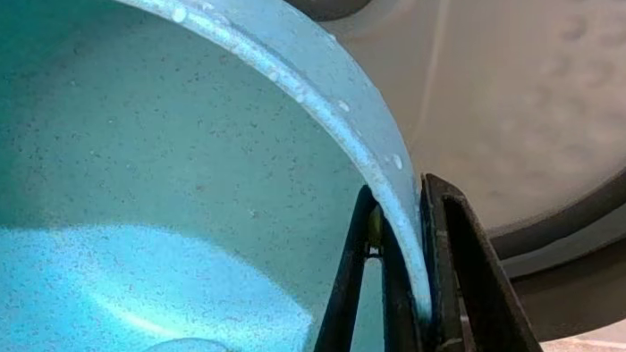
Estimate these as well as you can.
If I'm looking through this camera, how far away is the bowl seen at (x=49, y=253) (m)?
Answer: 0.174 meters
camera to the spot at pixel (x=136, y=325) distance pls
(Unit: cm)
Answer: 18.0 centimeters
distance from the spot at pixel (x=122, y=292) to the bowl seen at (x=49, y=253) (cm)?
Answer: 2.4 centimeters
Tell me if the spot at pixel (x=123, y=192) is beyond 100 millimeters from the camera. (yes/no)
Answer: yes
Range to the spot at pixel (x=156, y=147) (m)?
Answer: 0.167 meters
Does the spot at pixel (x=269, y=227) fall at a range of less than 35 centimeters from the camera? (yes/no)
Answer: yes
